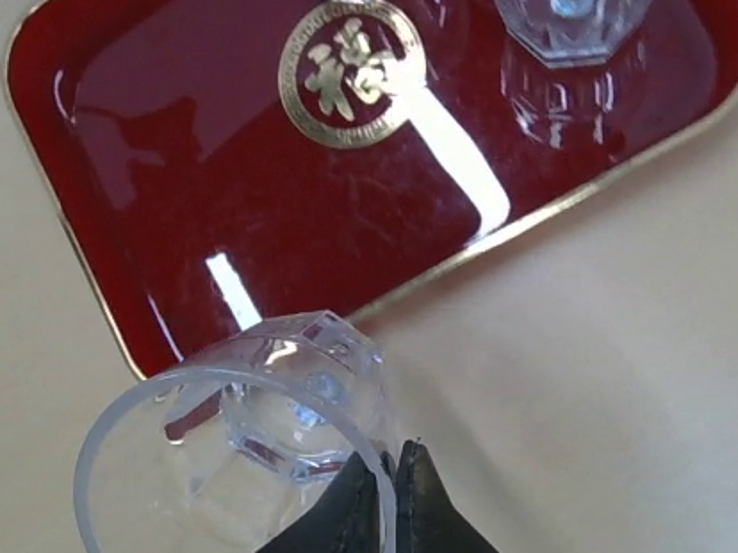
Do you know how wide the gold emblem near 352,66 is? Roughly is fine. -> 2 inches
What's the range from the camera to the tray near 237,188? Roughly is fine. -> 10 inches
